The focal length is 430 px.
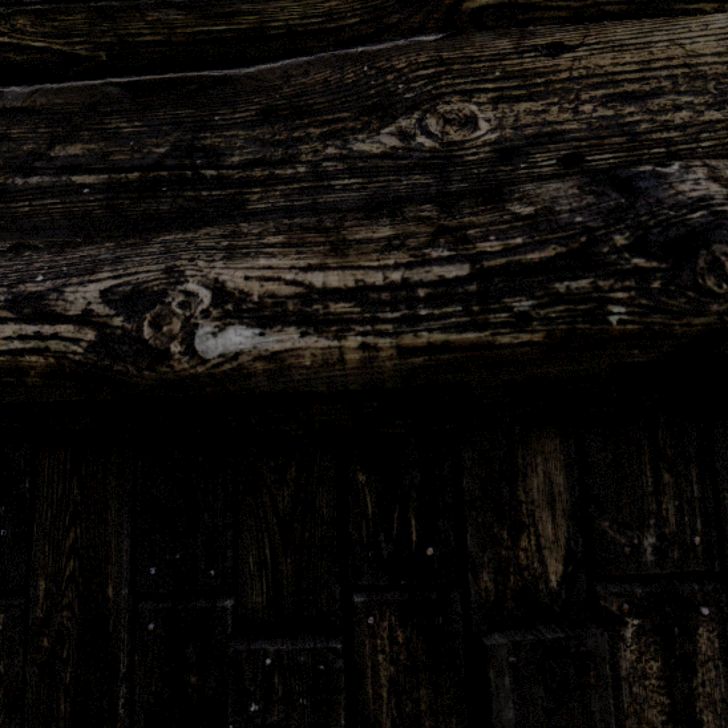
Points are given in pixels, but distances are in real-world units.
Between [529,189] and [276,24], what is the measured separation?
75cm

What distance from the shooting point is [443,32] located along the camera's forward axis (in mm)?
938

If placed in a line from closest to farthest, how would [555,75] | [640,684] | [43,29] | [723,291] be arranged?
[723,291], [640,684], [555,75], [43,29]

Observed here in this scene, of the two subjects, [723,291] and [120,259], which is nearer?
[723,291]

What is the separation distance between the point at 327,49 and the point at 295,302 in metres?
0.71

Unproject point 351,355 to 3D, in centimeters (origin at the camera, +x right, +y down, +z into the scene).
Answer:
(-2, -2, 77)

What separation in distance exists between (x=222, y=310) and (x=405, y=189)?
18.0 inches

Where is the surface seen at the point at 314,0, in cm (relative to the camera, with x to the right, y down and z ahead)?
(-12, -88, 103)

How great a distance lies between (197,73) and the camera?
0.99m

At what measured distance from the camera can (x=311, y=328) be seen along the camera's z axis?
2.52ft

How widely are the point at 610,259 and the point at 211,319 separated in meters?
0.72

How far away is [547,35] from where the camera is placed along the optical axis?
3.01 ft

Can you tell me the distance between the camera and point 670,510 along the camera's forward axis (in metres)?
0.82

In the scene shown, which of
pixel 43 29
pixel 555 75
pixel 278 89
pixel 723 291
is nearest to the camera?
pixel 723 291

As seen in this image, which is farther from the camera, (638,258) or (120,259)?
(120,259)

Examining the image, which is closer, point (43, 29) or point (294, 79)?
point (294, 79)

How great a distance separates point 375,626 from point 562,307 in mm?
701

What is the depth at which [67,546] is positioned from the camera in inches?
36.1

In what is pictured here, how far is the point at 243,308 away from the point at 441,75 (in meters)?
0.67

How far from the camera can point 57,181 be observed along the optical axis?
3.16ft

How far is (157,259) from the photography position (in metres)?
0.86

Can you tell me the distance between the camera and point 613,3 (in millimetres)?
1007

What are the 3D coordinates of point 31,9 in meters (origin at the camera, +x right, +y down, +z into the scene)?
(-0.85, -0.90, 1.05)
